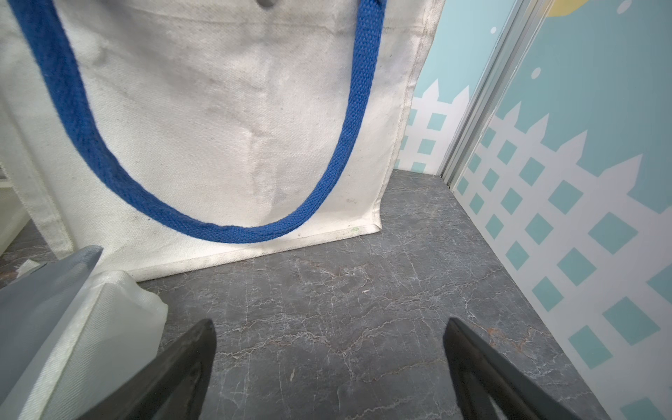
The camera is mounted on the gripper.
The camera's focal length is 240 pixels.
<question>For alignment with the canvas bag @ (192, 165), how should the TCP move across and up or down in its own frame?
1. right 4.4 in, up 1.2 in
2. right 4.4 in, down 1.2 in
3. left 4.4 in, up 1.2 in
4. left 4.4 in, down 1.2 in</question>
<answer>3</answer>
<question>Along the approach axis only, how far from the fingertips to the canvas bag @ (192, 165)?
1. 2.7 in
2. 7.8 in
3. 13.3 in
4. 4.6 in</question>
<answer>4</answer>
